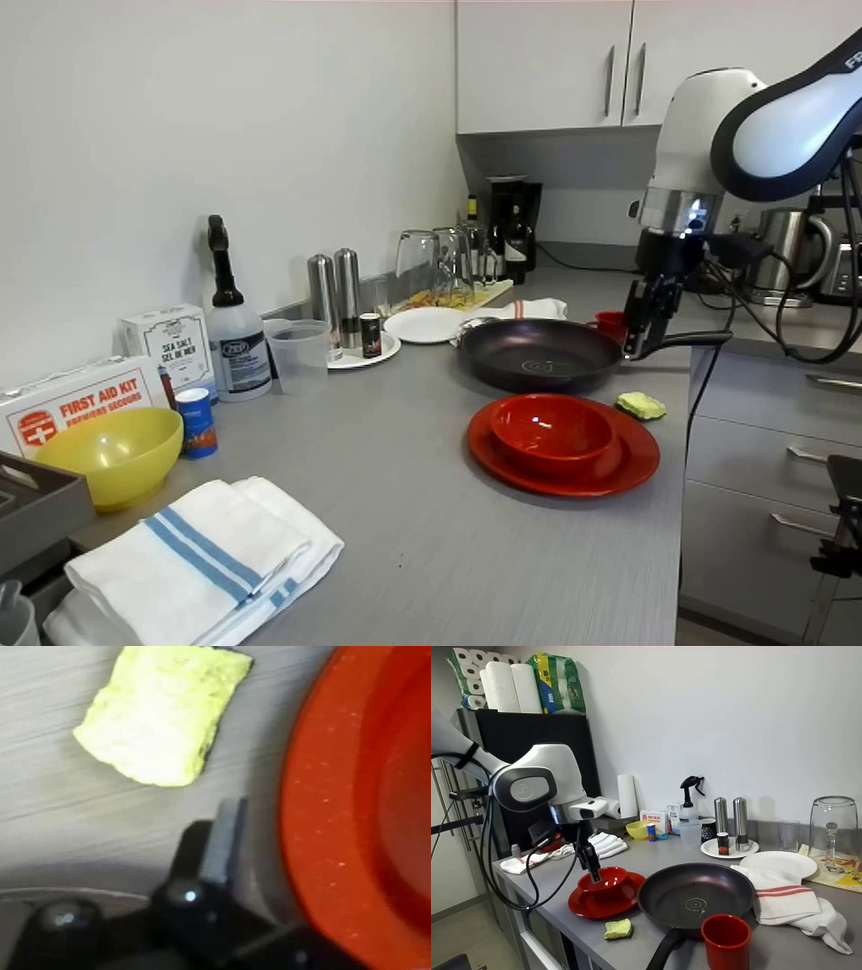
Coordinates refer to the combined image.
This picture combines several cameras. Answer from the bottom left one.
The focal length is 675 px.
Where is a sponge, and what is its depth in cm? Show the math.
Position in the image: (162, 709)
Opposite edges: (108, 679), (216, 730)
Apparent span = √((216 - 108)² + (730 - 679)²) = 119 px
Actual span ≈ 4.9 cm
Distance = focal length × actual span / apparent span = 675 × 4.9 / 119 = 27.8 cm
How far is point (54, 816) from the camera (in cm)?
31.3
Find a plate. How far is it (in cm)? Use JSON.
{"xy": [422, 756], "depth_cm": 30.1}
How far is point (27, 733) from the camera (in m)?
0.294
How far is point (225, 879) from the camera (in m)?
0.125
